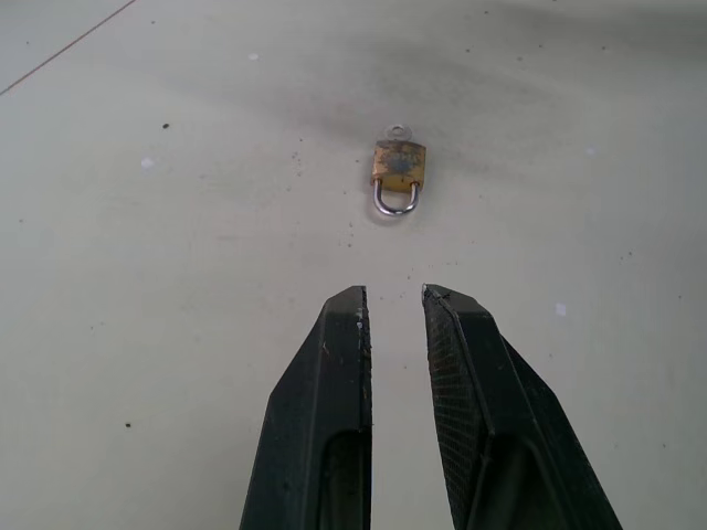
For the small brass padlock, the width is 2.2 cm.
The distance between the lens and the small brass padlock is 19.0 cm.
